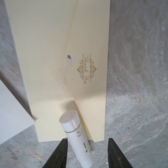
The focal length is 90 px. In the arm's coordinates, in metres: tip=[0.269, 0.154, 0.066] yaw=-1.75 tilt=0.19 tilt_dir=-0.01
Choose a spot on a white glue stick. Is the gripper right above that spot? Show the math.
White glue stick: at (76, 135)
Spot straight below the gripper: (85, 115)
Gap right in the image ≈ -0.012 m
Gap up in the image ≈ -0.012 m
Image right, in the arm's axes = (cos(yaw), sin(yaw)) = (cos(-1.75), sin(-1.75)) = (-0.178, -0.984)
Image up, in the arm's axes = (-sin(yaw), cos(yaw)) = (0.984, -0.178)
Move = gap right · image right + gap up · image up = -0.012 · (-0.178, -0.984) + (-0.012) · (0.984, -0.178) = (-0.010, 0.014) m
Goal = tip + move = (0.269, 0.154) + (-0.010, 0.014) = (0.259, 0.168) m
Distance to move = √((-0.010)² + 0.014²) = 0.017 m
Lined up (within 0.02 m)? 0.017 < 0.02, so yes
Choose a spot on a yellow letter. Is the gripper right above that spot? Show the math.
Yellow letter: at (50, 57)
Spot straight below the gripper: (85, 115)
Gap right in the image ≈ -0.044 m
Gap up in the image ≈ 0.078 m
Image right, in the arm's axes = (cos(yaw), sin(yaw)) = (cos(-1.75), sin(-1.75)) = (-0.178, -0.984)
Image up, in the arm's axes = (-sin(yaw), cos(yaw)) = (0.984, -0.178)
Move = gap right · image right + gap up · image up = -0.044 · (-0.178, -0.984) + 0.078 · (0.984, -0.178) = (0.085, 0.029) m
Goal = tip + move = (0.269, 0.154) + (0.085, 0.029) = (0.354, 0.183) m
Distance to move = √(0.085² + 0.029²) = 0.090 m
Lined up (within 0.02 m)? 0.090 ≥ 0.02, so no
